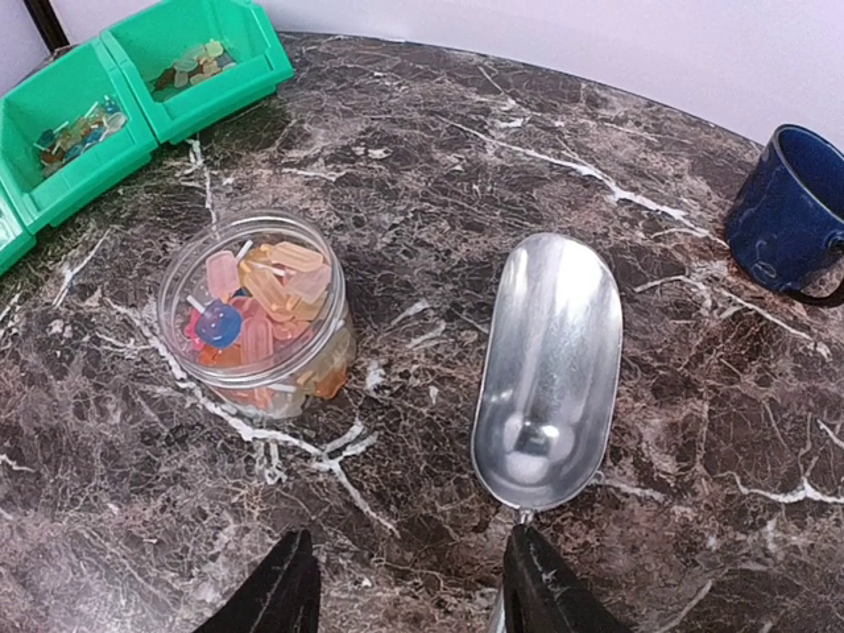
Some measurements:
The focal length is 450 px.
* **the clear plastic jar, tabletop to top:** 61 millimetres
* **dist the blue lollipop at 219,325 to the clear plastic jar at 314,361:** 45 millimetres
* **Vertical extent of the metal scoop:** 65 millimetres
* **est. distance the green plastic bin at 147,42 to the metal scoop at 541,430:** 480 millimetres
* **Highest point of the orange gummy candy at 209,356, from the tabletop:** 54 millimetres
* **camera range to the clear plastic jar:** 185 millimetres
